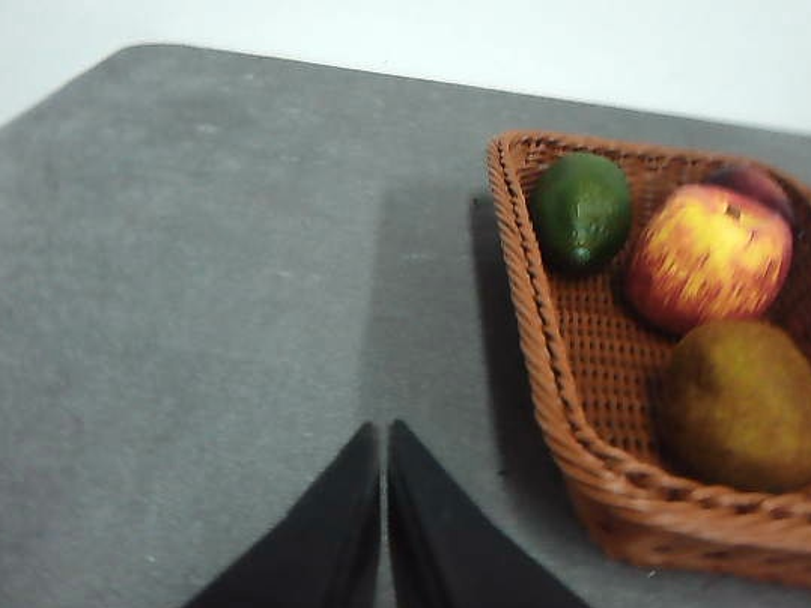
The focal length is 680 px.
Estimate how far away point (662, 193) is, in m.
0.433
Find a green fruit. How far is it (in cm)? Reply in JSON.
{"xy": [578, 202], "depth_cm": 36.2}
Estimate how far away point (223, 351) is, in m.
0.309
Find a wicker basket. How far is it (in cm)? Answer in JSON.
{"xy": [595, 360], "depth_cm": 32.8}
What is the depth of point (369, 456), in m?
0.107
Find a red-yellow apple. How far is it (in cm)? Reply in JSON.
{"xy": [712, 255], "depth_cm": 31.4}
